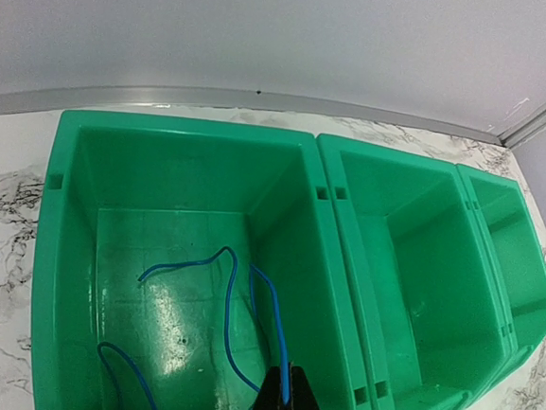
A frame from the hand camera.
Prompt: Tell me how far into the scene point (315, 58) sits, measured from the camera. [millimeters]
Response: Roughly 263 mm.

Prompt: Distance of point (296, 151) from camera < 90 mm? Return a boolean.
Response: false

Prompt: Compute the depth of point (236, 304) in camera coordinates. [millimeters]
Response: Its depth is about 183 mm.

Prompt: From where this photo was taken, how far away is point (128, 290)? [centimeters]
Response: Around 16.3 cm.

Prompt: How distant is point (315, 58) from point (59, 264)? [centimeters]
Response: They're about 25.4 cm apart.

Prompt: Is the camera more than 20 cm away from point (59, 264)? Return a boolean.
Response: false

